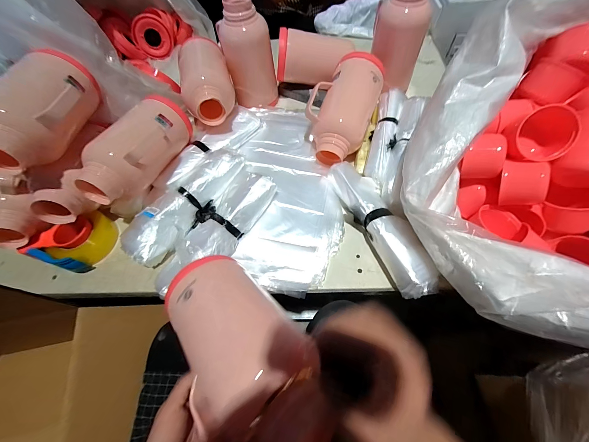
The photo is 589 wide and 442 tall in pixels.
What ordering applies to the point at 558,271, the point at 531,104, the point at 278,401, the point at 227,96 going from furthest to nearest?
the point at 227,96, the point at 531,104, the point at 558,271, the point at 278,401

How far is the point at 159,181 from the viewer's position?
0.556m

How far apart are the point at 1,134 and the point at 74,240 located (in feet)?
0.664

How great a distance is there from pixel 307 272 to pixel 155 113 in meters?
0.460

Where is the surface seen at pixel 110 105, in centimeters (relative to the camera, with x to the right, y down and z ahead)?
(-41.6, -26.0, 56.9)

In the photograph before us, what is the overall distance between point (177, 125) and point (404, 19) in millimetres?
590

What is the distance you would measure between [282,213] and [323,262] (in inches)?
5.47

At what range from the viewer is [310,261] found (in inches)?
20.19

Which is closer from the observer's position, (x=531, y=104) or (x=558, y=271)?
(x=558, y=271)

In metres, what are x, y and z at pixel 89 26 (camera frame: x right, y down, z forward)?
(-0.420, -0.397, 0.515)

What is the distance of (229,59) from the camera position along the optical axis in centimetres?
66.1

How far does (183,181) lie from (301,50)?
0.468 metres

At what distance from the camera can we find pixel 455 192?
45.0 centimetres

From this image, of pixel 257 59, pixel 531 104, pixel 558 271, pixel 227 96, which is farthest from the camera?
pixel 257 59

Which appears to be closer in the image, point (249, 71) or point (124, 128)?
point (124, 128)

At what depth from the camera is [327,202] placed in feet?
1.844

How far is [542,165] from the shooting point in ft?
1.340

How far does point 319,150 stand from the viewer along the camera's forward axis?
587 mm

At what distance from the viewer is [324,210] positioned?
0.548 meters

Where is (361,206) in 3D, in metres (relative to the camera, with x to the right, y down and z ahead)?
(0.136, -0.030, 0.513)

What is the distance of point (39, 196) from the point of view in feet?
1.460

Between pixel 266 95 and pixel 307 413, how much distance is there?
72.9 cm
